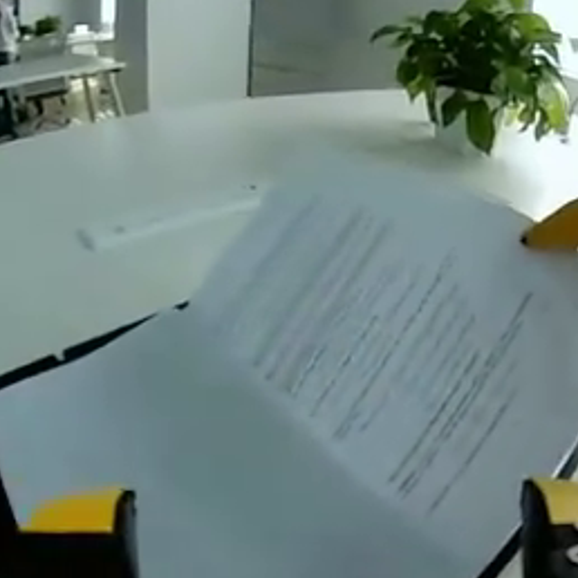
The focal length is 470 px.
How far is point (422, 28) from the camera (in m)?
0.839
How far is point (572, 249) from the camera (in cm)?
23.9
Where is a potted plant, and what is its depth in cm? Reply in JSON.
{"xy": [480, 61], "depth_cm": 76.0}
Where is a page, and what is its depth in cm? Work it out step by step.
Location: (444, 355)
Edges: (329, 446), (503, 210)
Span in pixels = sqrt((503 - 329)^2 + (446 - 210)^2) = 293 px
Actual span: about 17.7 cm
Distance = focal length * actual span / span in pixels = 470 * 17.7 / 293 = 28.4 cm
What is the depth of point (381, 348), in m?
0.281
